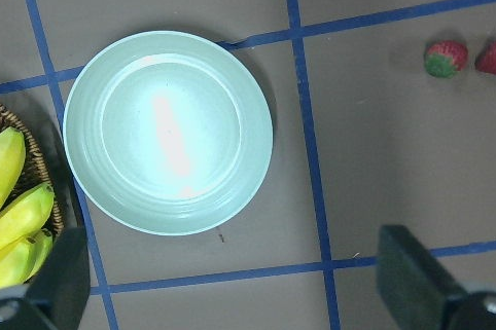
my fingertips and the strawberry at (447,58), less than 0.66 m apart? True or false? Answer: True
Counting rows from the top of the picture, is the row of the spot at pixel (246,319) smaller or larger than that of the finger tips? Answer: The row number is larger for the spot at pixel (246,319).
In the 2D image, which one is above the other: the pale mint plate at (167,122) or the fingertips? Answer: In the 2D image, the pale mint plate at (167,122) is above the fingertips.
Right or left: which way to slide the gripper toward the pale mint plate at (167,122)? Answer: It's left for the pale mint plate at (167,122).
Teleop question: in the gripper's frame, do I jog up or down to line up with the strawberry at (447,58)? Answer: In the gripper frame, the vertical direction toward the strawberry at (447,58) is up.
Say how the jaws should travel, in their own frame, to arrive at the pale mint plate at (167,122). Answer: You'd move 0.047 m to the left, 0.028 m down and 0.301 m forward.
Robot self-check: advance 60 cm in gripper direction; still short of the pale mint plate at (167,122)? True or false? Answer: False
